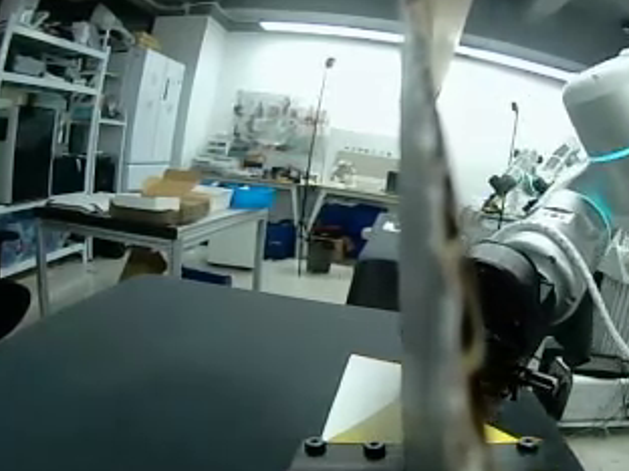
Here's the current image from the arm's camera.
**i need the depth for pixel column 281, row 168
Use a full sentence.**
Measured from the camera, pixel column 281, row 168 is 4.78 meters away.

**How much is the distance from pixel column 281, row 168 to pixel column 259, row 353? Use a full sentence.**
A string stretched from pixel column 281, row 168 to pixel column 259, row 353 would measure 4.34 meters.

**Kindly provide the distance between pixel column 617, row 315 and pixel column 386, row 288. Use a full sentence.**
Going straight from pixel column 617, row 315 to pixel column 386, row 288 covers 1.26 meters.

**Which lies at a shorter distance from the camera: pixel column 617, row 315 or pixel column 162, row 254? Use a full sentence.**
Comparing how far pixel column 617, row 315 and pixel column 162, row 254 are from the camera, the nearer is pixel column 617, row 315.

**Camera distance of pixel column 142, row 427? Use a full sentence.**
The range from the camera to pixel column 142, row 427 is 0.36 meters.

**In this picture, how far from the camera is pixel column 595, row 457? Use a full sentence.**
Pixel column 595, row 457 is at a depth of 1.26 meters.

